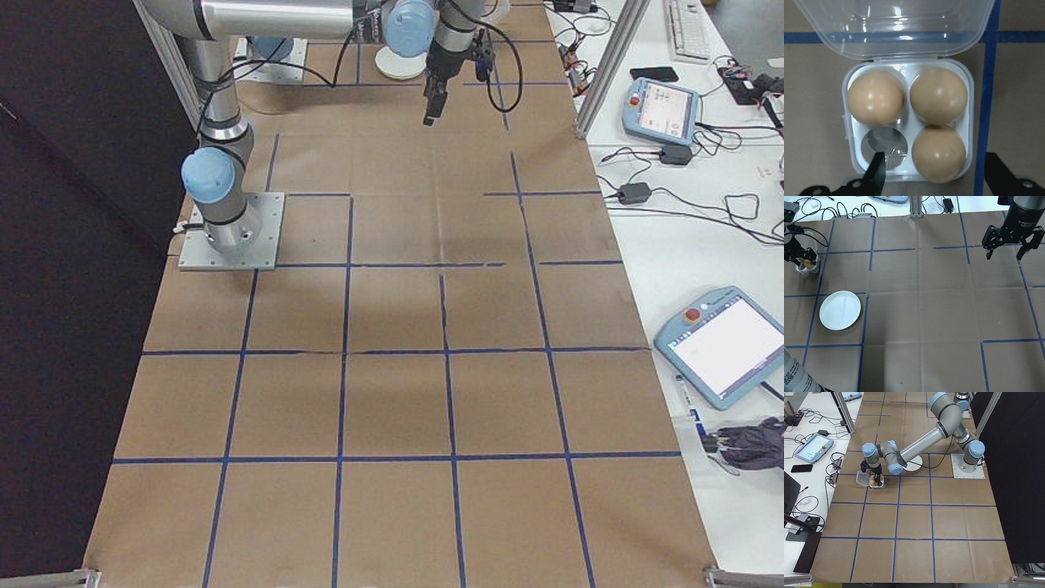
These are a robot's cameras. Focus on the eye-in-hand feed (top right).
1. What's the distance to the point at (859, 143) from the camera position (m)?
0.16 metres
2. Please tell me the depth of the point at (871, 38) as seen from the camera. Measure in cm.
17 centimetres
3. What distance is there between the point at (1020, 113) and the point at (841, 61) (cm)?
18 centimetres
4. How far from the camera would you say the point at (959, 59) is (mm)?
173 millimetres
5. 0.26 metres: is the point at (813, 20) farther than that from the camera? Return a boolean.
False
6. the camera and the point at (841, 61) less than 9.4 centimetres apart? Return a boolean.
False
